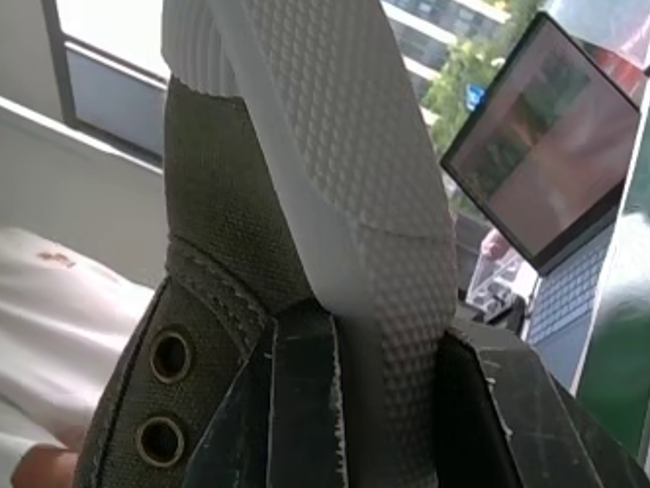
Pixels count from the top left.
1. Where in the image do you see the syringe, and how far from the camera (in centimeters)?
No syringe in this image.
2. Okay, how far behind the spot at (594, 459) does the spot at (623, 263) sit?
~38.4 cm.
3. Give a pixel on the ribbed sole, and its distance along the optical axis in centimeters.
(335, 183), 8.6 cm
